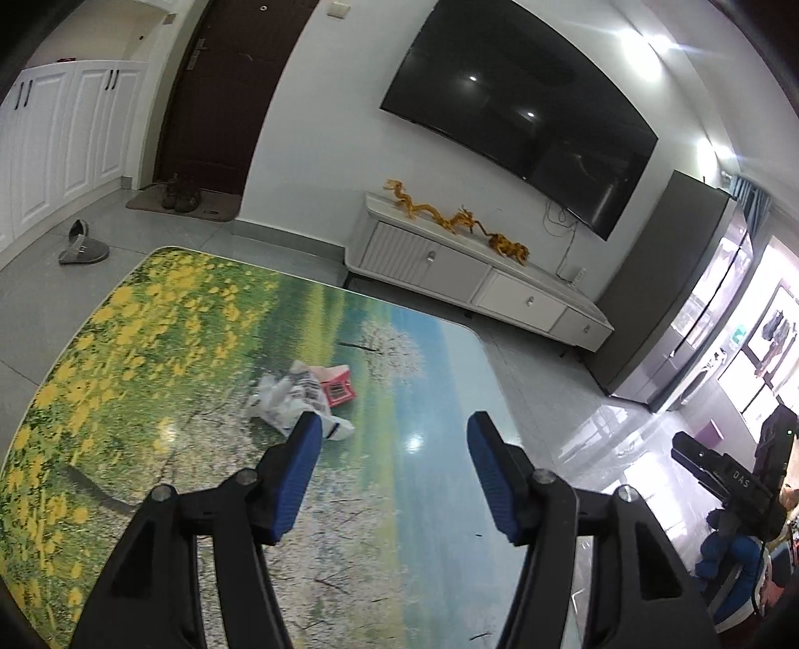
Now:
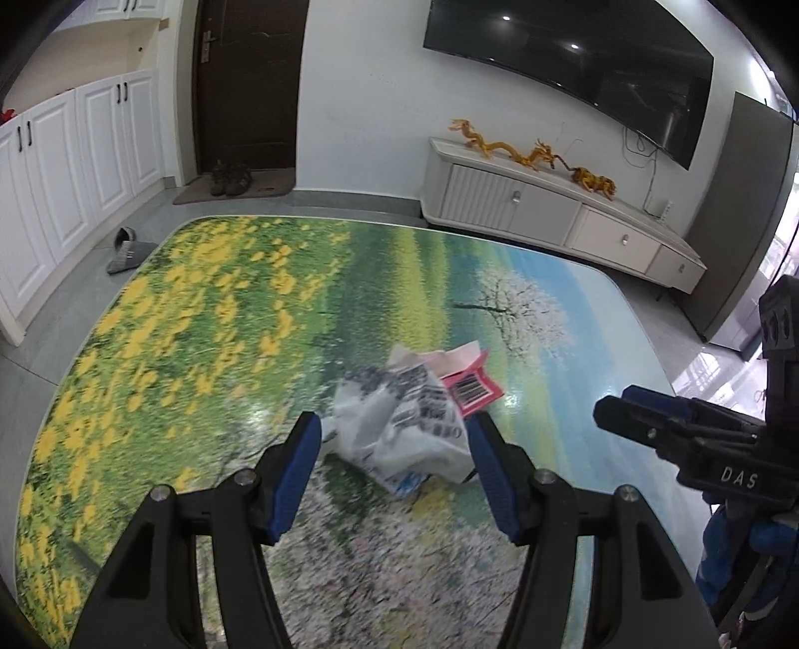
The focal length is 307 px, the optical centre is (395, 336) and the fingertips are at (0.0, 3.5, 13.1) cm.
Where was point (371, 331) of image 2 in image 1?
[283, 352]
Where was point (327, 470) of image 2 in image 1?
[251, 425]
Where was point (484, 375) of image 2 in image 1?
[347, 385]
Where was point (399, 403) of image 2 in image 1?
[293, 386]
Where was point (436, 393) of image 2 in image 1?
[313, 385]
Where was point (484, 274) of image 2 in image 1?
[367, 324]
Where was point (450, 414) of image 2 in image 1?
[319, 397]
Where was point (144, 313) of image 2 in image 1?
[132, 315]
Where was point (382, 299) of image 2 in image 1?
[293, 333]
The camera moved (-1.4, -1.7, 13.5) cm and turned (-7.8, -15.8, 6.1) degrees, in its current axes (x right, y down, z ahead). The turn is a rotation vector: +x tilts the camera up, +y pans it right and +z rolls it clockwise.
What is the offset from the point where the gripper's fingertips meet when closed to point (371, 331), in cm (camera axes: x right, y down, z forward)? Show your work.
Match in image 1: (283, 352)
Lens distortion: too large to triangulate
Depth ≈ 22.3 cm
Right of the camera = (x - centre x) · depth / focal length = (371 - 395) · 22.3 / 307 = -1.7 cm
Down from the camera = (y - centre y) · depth / focal length = (331 - 336) · 22.3 / 307 = -0.4 cm
Offset = (right, down, depth) - fingertips = (-1.7, -0.4, 22.3) - (0.0, 3.5, 13.1) = (-1.7, -3.9, 9.2) cm
Would the fingertips close on that exact spot? no
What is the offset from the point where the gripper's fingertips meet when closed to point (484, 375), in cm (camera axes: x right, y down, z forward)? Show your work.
Match in image 1: (347, 385)
Lens distortion: too large to triangulate
Depth ≈ 18.8 cm
Right of the camera ≈ 5.7 cm
Down from the camera ≈ 2.5 cm
Offset = (right, down, depth) - fingertips = (5.7, 2.5, 18.8) - (0.0, 3.5, 13.1) = (5.7, -1.0, 5.7) cm
Would the fingertips close on that exact spot? no
